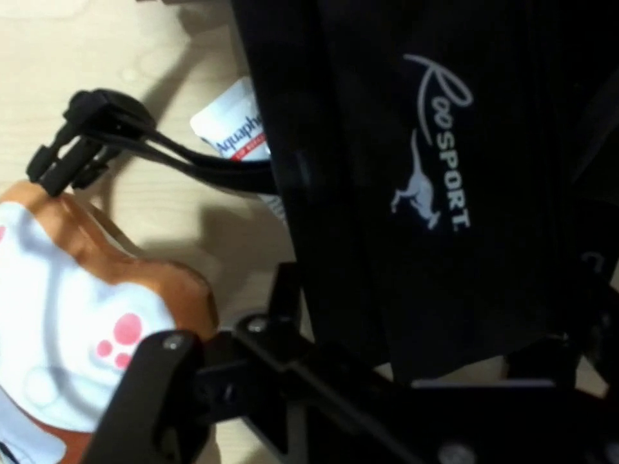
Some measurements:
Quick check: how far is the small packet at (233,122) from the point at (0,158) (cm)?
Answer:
The distance is about 10.2 centimeters.
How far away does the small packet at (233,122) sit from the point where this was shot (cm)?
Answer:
Maybe 17.7 centimeters.
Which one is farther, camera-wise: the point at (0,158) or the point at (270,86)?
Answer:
I think the point at (0,158).
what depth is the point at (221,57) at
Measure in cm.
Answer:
That's 18.0 centimeters.
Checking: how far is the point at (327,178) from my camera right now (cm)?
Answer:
Looks like 13.9 centimeters.
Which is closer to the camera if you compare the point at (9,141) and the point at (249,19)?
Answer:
That would be the point at (249,19).
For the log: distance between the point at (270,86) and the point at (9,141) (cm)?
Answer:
~12.9 centimeters
